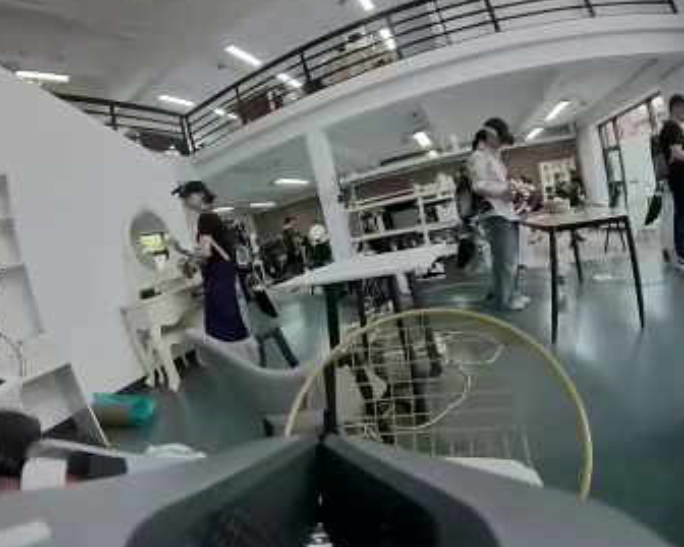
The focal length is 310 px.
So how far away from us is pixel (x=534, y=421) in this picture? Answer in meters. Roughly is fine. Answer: 1.1
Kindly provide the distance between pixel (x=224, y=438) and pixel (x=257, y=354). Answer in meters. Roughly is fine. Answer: 0.7
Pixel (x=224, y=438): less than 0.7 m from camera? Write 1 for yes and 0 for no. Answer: 0
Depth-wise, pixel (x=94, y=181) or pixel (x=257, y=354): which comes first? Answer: pixel (x=257, y=354)
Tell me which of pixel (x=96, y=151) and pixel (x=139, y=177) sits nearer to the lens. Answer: pixel (x=96, y=151)
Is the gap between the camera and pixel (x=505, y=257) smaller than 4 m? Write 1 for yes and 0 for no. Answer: 1
